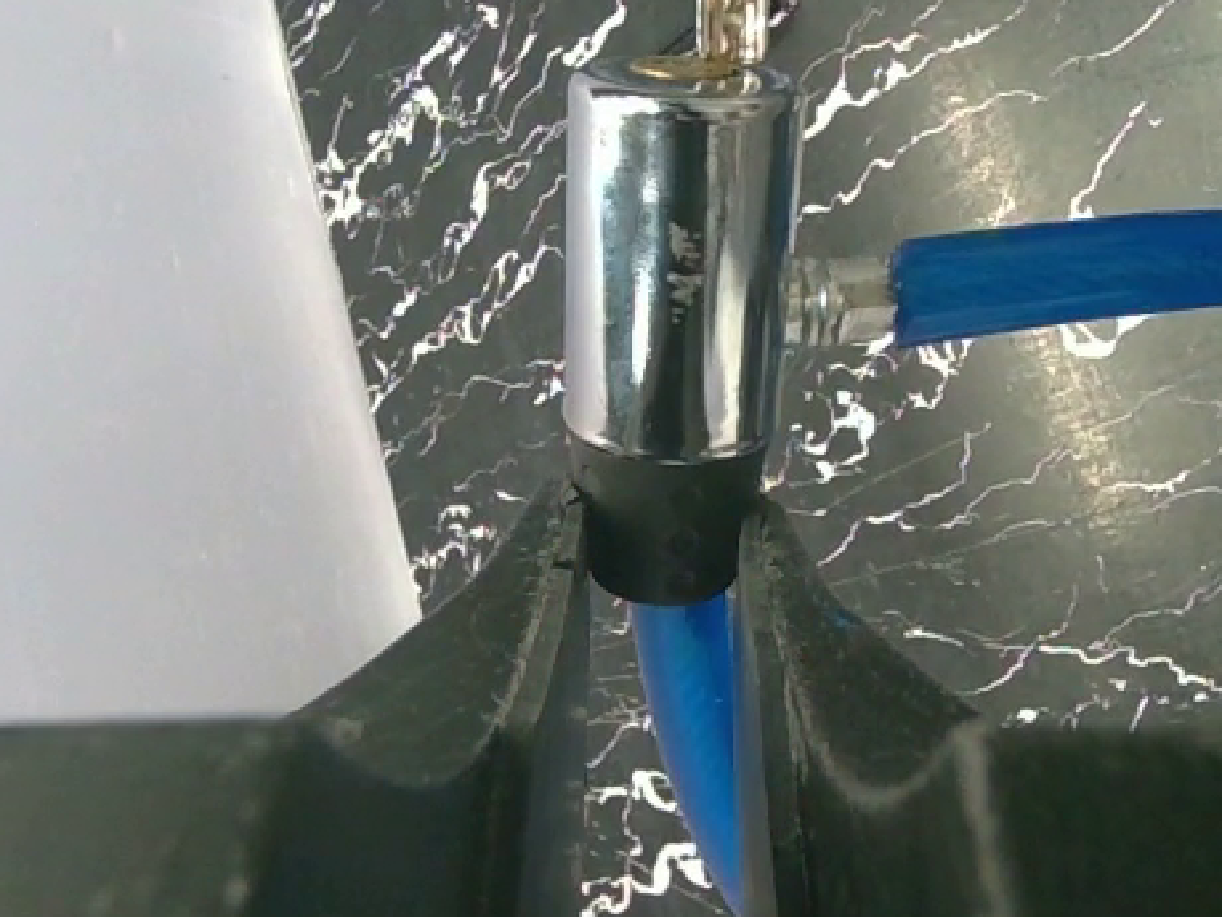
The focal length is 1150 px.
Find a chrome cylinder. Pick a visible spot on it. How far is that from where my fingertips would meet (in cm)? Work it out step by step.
Where the fingertips would meet: pixel (661, 514), depth ≈ 14.9 cm
Chrome cylinder: pixel (681, 120), depth ≈ 10.7 cm
Forward = object depth − fingertip depth = 10.7 − 14.9 = -4.2 cm
Right of the fingertips ≈ 0.2 cm
Down from the fingertips ≈ -4.2 cm
Total distance = √(forward² + right² + down²) = √((-4.2)² + 0.2² + (-4.2)²) = 5.9 cm
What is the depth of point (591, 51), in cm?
60.0
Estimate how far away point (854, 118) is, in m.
0.49
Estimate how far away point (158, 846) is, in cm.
3.1
